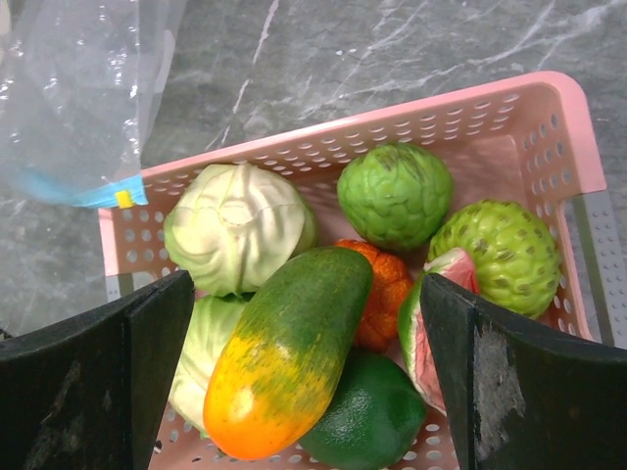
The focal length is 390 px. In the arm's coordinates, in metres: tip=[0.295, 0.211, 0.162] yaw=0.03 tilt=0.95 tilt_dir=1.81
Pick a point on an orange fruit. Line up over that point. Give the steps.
Orange fruit: at (388, 285)
Spot straight below the gripper: (341, 269)
Error right in the picture: about 0.019 m
Error up in the picture: about -0.013 m
Picture right, in the arm's axes = (cos(yaw), sin(yaw)) = (cos(0.03), sin(0.03)) = (1.000, 0.030)
Picture up, in the arm's axes = (-sin(yaw), cos(yaw)) = (-0.030, 1.000)
Move = error right * picture right + error up * picture up = 0.019 * (1.000, 0.030) + (-0.013) * (-0.030, 1.000) = (0.019, -0.012) m
New position = tip + move = (0.295, 0.211) + (0.019, -0.012) = (0.314, 0.199) m
Length of the move = sqrt(0.019^2 + (-0.012)^2) = 0.022 m
Lined up already (within 0.02 m)? 0.022 >= 0.02, so no
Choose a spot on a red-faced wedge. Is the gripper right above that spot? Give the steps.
Red-faced wedge: at (425, 366)
Spot straight below the gripper: (341, 269)
Error right in the picture: about 0.041 m
Error up in the picture: about -0.053 m
Picture right, in the arm's axes = (cos(yaw), sin(yaw)) = (cos(0.03), sin(0.03)) = (1.000, 0.030)
Picture up, in the arm's axes = (-sin(yaw), cos(yaw)) = (-0.030, 1.000)
Move = error right * picture right + error up * picture up = 0.041 * (1.000, 0.030) + (-0.053) * (-0.030, 1.000) = (0.043, -0.052) m
New position = tip + move = (0.295, 0.211) + (0.043, -0.052) = (0.338, 0.159) m
Length of the move = sqrt(0.043^2 + (-0.052)^2) = 0.067 m
Lined up (within 0.02 m)? 0.067 >= 0.02, so no
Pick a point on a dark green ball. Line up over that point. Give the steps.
Dark green ball: at (364, 417)
Spot straight below the gripper: (341, 269)
Error right in the picture: about 0.011 m
Error up in the picture: about -0.079 m
Picture right, in the arm's axes = (cos(yaw), sin(yaw)) = (cos(0.03), sin(0.03)) = (1.000, 0.030)
Picture up, in the arm's axes = (-sin(yaw), cos(yaw)) = (-0.030, 1.000)
Move = error right * picture right + error up * picture up = 0.011 * (1.000, 0.030) + (-0.079) * (-0.030, 1.000) = (0.013, -0.079) m
New position = tip + move = (0.295, 0.211) + (0.013, -0.079) = (0.308, 0.132) m
Length of the move = sqrt(0.013^2 + (-0.079)^2) = 0.080 m
Lined up already (within 0.02 m)? 0.080 >= 0.02, so no
